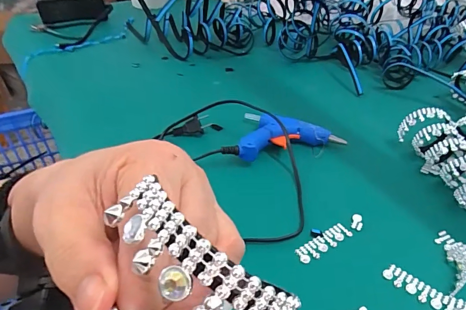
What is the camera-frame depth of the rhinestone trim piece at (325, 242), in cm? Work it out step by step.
Edges: (298, 258), (361, 216)
Real size across the view ~ 8.0 cm
Size in the image = sqrt((361 - 298)**2 + (258 - 216)**2) = 76 px
Focal length ~ 360 px
Depth = focal length * real size / size in the image = 360 * 8.0 / 76 = 37.9 cm
